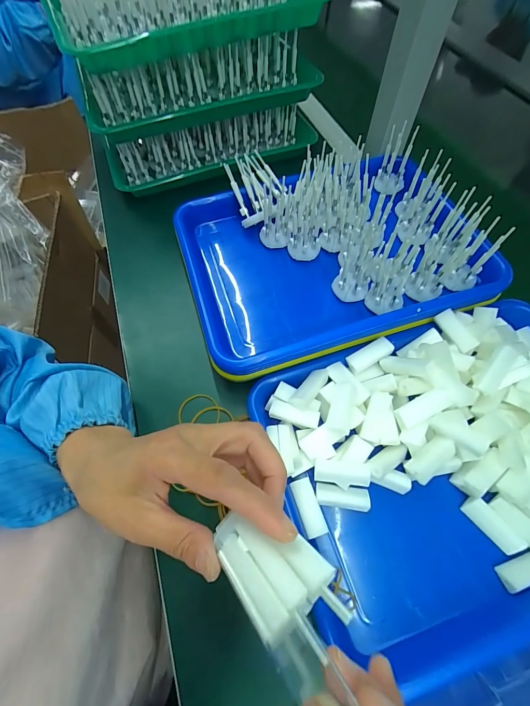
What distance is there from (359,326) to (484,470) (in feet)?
0.535

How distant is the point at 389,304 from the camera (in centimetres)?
32.9

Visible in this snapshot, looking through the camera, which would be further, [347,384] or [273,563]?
[347,384]

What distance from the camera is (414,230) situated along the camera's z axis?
1.200 feet

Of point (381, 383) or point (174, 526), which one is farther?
point (381, 383)

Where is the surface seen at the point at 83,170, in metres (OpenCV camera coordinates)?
(-0.479, -0.481, 0.814)

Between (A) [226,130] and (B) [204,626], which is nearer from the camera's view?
(B) [204,626]

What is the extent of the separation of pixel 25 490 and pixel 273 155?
0.541 metres

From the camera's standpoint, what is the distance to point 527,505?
0.249 metres

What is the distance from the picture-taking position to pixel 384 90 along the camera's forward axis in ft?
1.307

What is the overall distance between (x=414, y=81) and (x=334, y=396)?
407 mm

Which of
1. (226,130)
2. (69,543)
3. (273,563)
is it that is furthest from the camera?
(226,130)

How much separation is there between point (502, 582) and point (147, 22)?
667 mm

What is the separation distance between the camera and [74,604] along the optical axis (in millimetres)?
193

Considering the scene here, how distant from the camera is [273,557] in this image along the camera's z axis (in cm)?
14.8

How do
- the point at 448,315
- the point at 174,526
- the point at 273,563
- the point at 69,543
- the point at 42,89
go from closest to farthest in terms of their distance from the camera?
the point at 273,563 → the point at 174,526 → the point at 69,543 → the point at 448,315 → the point at 42,89

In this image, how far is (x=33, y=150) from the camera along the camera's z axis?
2.586 ft

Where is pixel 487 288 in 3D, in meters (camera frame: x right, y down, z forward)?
(0.231, -0.067, 0.321)

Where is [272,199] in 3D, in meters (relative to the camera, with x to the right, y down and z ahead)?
(0.009, -0.192, 0.385)

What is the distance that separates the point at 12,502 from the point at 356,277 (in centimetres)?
34.1

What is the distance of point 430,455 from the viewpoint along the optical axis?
268 mm

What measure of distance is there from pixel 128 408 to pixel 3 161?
1.577 feet

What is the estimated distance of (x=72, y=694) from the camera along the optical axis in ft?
0.572
